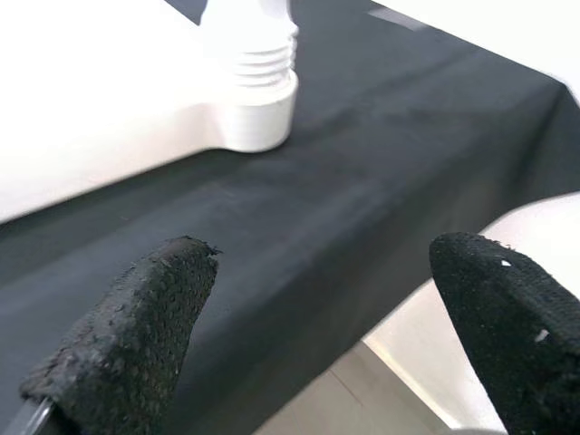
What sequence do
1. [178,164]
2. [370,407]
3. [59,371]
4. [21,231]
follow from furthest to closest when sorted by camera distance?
[370,407] > [178,164] > [21,231] > [59,371]

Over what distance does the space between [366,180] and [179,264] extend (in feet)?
0.574

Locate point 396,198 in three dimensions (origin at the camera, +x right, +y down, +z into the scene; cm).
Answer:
(6.5, -1.1, 23.4)

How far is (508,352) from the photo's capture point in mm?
70

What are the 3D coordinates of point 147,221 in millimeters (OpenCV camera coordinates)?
(-80, 3, 199)

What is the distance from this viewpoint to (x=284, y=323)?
0.185 m

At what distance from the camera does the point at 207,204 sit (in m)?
0.212

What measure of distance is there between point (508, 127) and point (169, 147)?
27.2 centimetres

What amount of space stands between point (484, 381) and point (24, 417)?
8.4 cm

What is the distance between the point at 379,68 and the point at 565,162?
20.9 cm

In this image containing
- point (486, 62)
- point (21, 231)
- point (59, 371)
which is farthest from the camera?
point (486, 62)

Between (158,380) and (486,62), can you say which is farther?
(486,62)

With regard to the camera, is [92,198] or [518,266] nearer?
[518,266]

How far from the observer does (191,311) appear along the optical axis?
0.089 meters

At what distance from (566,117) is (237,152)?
319 mm

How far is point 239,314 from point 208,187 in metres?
0.085

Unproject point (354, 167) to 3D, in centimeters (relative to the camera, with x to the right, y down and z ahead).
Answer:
(4.0, -3.2, 24.6)

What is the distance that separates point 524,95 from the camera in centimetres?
33.3

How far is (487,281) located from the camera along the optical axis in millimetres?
76

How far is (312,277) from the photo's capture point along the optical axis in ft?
0.641

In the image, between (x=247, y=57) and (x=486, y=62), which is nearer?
(x=247, y=57)

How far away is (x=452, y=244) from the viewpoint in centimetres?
9.2

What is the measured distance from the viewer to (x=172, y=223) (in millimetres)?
199
